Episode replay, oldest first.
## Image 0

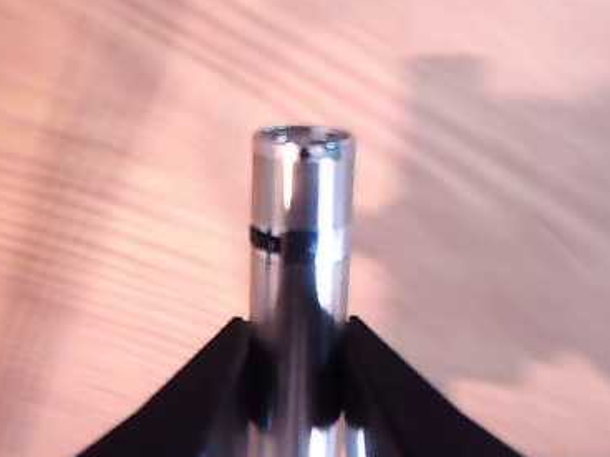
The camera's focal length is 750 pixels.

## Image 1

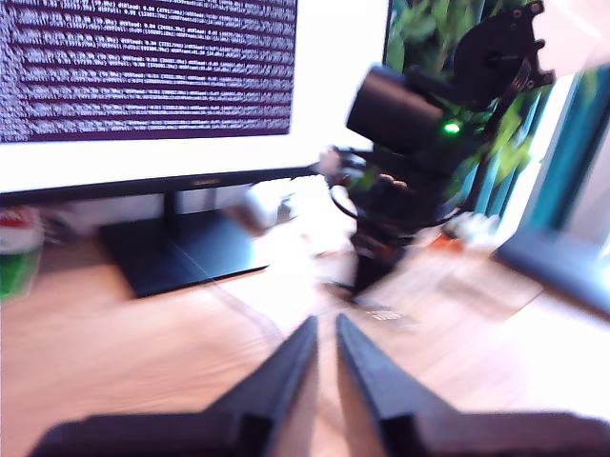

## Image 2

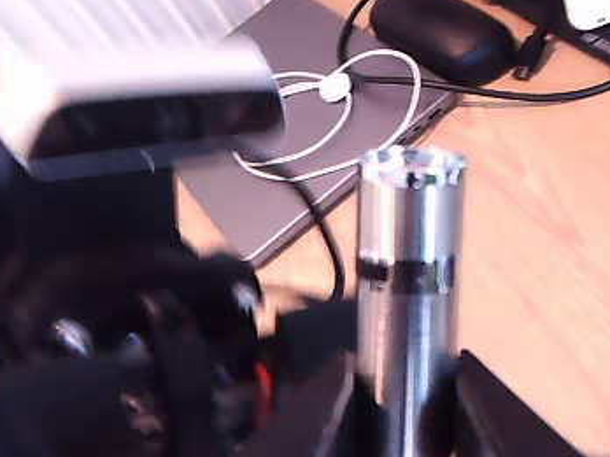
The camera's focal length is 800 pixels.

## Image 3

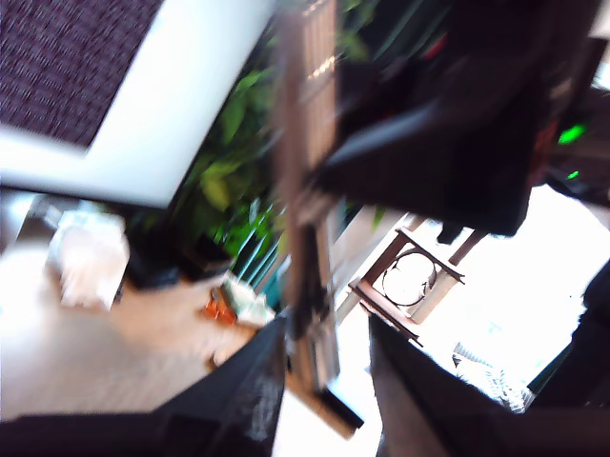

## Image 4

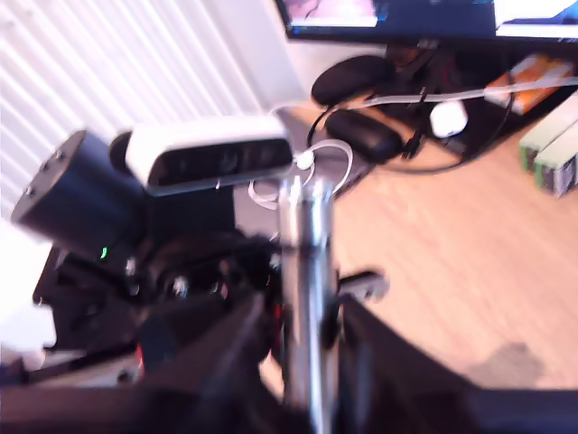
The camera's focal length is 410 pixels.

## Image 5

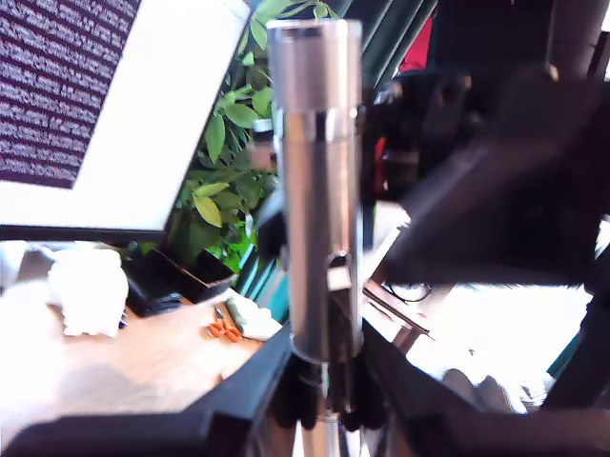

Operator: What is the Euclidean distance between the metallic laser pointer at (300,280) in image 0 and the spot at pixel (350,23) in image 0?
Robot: Somewhere around 79 millimeters.
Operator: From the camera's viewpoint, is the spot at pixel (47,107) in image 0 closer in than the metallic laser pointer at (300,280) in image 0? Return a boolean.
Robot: False
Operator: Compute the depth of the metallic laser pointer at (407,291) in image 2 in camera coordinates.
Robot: About 114 millimeters from the camera.
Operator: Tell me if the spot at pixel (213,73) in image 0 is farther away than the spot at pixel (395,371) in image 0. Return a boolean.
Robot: True
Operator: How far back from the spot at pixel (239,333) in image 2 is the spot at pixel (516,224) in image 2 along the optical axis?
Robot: Around 322 millimeters, I think.
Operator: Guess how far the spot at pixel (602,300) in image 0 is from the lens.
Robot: It's about 174 millimeters away.
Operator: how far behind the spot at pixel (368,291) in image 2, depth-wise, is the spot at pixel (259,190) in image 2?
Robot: 567 millimeters more distance.
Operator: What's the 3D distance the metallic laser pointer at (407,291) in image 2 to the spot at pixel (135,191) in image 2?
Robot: 143 millimeters or so.
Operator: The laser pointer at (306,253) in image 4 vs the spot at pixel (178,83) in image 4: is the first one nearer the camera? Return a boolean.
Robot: True
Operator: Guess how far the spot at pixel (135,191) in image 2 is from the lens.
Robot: Close to 241 millimeters.
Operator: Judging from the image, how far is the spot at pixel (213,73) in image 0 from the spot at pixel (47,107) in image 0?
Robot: That's roughly 46 millimeters.
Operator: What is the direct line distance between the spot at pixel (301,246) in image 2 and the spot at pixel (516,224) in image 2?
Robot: 176 millimeters or so.
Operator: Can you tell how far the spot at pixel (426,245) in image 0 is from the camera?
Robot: Approximately 179 millimeters.
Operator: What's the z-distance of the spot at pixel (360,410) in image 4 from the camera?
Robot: 105 millimeters from the camera.
